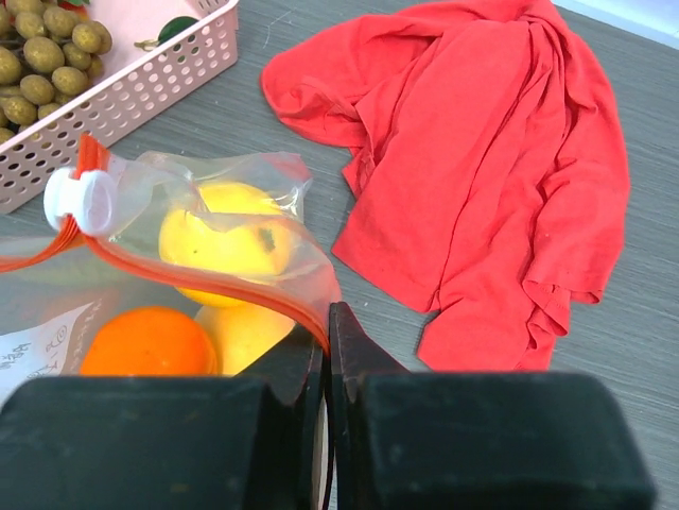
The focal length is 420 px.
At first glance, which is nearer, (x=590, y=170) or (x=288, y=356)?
(x=288, y=356)

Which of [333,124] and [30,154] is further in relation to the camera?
[333,124]

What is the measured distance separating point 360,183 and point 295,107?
9.7 cm

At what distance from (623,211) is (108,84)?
0.498m

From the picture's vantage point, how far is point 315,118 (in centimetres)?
41.5

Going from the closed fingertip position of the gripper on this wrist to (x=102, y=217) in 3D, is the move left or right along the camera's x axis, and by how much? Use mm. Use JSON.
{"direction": "left", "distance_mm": 58}

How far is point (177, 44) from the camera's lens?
1.126ft

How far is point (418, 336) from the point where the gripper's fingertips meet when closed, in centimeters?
26.2

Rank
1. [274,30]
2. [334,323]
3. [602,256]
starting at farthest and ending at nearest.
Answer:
1. [274,30]
2. [602,256]
3. [334,323]

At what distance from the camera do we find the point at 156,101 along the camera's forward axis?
15.25 inches

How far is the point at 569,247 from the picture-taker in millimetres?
391

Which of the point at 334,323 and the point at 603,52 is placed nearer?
the point at 334,323

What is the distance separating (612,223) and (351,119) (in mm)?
286

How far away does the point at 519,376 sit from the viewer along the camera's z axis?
0.035m

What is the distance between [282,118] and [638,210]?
38.9 centimetres

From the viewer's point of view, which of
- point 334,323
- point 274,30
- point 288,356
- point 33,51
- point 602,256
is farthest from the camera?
point 274,30

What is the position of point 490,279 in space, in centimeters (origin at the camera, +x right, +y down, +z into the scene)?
(14.4, 1.8, 38.2)

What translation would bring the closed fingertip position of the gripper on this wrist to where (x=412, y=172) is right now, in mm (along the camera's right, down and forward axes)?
(76, -100, 242)

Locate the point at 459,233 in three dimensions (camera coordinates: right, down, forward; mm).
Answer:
(121, -26, 401)

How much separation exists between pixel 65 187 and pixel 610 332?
474 millimetres

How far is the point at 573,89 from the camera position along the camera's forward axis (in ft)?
1.375

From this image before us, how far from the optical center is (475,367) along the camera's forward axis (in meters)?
0.376

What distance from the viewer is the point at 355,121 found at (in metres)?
0.415

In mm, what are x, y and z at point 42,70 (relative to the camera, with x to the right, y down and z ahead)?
(-237, -154, 336)

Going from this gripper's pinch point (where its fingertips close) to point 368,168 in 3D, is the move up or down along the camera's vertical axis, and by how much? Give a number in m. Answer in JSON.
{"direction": "up", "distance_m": 0.102}

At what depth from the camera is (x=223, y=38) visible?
37.9 cm

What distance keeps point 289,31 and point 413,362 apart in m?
0.365
